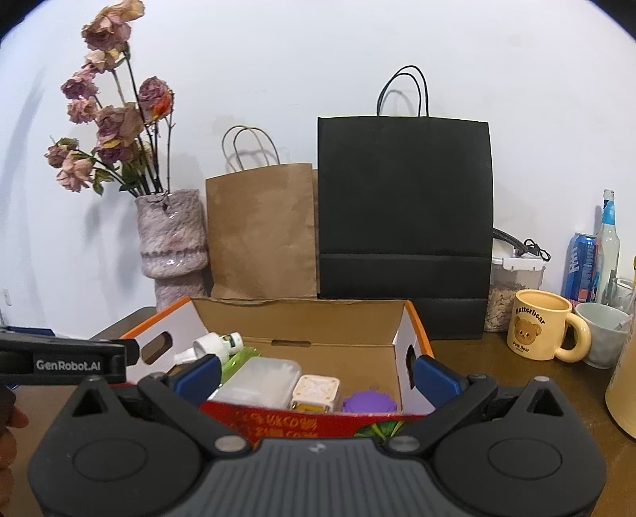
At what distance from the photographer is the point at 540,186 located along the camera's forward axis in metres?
0.427

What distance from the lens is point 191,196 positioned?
46.3cm

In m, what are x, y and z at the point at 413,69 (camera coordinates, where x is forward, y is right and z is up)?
(0.405, 0.169, 0.390)

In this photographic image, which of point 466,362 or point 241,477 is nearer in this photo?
point 241,477

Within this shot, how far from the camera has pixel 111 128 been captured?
309 mm

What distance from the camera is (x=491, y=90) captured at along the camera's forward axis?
38.9 centimetres

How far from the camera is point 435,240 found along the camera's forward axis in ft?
1.263

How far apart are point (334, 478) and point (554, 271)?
0.645 meters

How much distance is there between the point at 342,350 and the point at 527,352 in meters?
0.268

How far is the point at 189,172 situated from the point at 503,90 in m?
0.645

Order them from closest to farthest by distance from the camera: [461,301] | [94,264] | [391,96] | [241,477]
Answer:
[241,477]
[461,301]
[391,96]
[94,264]

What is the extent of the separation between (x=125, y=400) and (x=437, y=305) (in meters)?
0.409

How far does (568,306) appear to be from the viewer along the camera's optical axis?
1.026 ft

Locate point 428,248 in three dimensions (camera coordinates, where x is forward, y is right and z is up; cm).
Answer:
(39.0, 15.2, 5.3)

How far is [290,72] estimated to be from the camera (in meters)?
0.442

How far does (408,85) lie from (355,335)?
1.450 ft

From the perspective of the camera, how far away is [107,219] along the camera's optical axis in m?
0.596

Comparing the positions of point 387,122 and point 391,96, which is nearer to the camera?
point 387,122

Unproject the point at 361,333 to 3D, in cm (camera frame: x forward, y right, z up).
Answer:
(40.5, 5.9, -6.4)

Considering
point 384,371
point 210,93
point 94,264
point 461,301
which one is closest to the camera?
point 384,371

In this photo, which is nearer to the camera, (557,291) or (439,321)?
(439,321)

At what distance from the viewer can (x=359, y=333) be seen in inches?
15.97

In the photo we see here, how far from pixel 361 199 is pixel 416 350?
217mm
